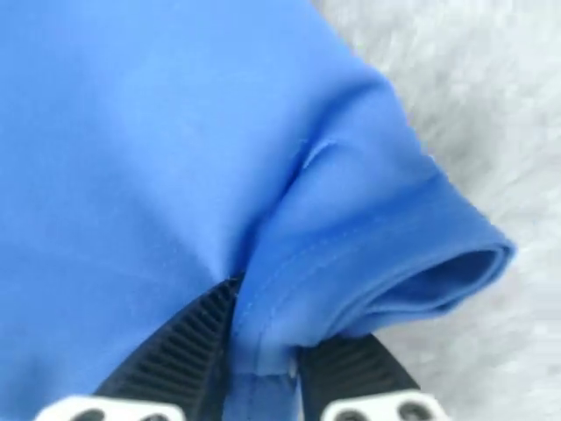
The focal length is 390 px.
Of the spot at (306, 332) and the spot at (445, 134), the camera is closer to the spot at (306, 332).
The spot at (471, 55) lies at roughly 15.4 cm from the camera.
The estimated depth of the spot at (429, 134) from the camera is 16.1 cm.
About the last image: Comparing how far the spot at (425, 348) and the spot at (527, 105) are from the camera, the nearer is the spot at (527, 105).
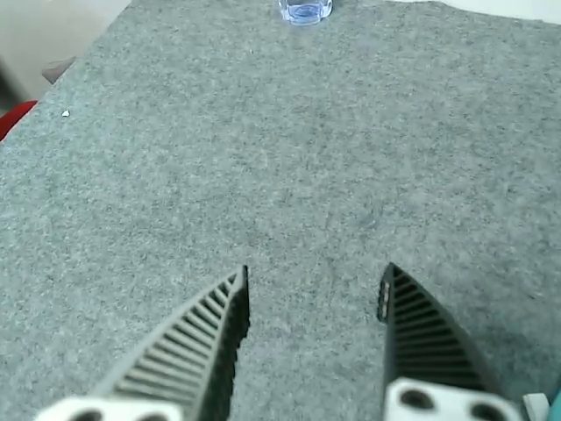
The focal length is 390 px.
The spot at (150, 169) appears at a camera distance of 35.1 cm.
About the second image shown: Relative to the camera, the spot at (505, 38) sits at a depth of 38.3 cm.
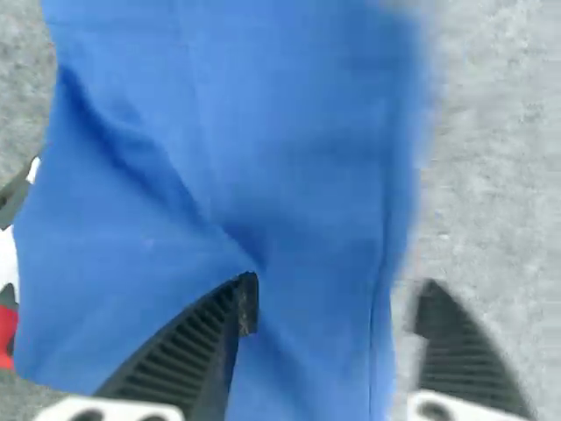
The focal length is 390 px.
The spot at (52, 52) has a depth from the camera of 20.0 cm.
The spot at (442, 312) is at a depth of 10.6 cm.
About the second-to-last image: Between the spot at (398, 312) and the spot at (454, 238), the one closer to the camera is the spot at (398, 312).
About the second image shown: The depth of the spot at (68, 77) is 42.3 cm.
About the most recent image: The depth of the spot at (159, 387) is 8.3 cm.
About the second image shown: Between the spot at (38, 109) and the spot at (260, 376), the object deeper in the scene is the spot at (38, 109).
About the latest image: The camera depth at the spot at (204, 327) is 10.1 cm.
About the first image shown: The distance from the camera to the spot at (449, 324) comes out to 19.6 cm.
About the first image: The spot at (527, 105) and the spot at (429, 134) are 4.6 cm apart.
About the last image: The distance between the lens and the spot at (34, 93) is 20.0 cm.
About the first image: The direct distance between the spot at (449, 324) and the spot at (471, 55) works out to 12.4 cm.
